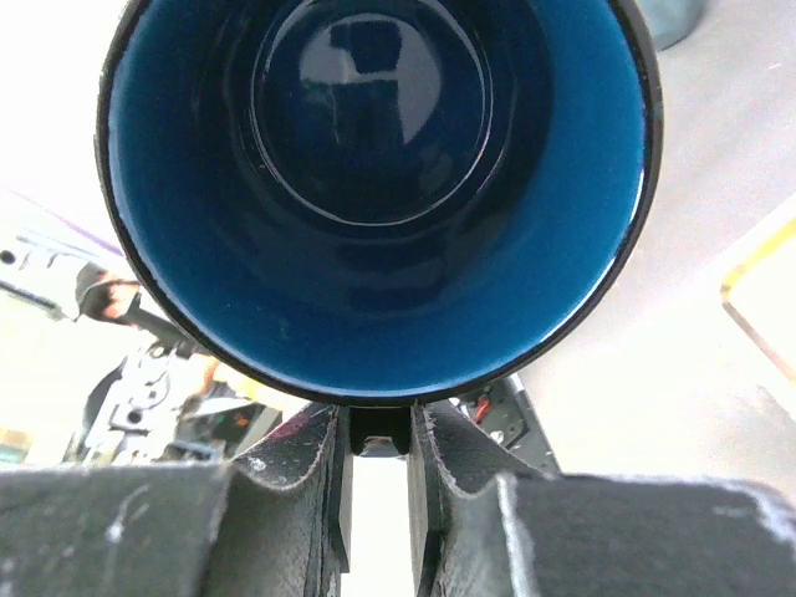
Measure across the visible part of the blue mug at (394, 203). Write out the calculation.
Real span ≈ 9.9 cm
Edges: (107, 203), (649, 203)
Apparent span = 649 − 107 = 542 px
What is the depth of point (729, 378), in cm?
35.9
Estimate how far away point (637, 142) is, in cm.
8.9
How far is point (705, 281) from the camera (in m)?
0.394
